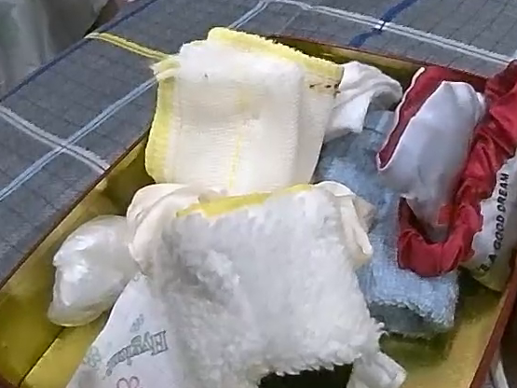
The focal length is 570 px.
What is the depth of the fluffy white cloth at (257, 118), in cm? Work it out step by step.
Actual span: about 7.3 cm
Opposite edges: (157, 98), (324, 132)
Span in pixels = sqrt((324 - 157)^2 + (132 - 98)^2) = 170 px
Depth = focal length * actual span / span in pixels = 570 * 7.3 / 170 = 24.5 cm
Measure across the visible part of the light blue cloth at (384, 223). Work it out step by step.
Actual span: about 9.5 cm
Opposite edges: (348, 134), (431, 336)
Span in pixels = sqrt((431 - 348)^2 + (336 - 134)^2) = 218 px
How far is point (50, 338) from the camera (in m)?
0.241
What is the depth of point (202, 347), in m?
0.163
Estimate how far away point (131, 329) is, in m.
0.212
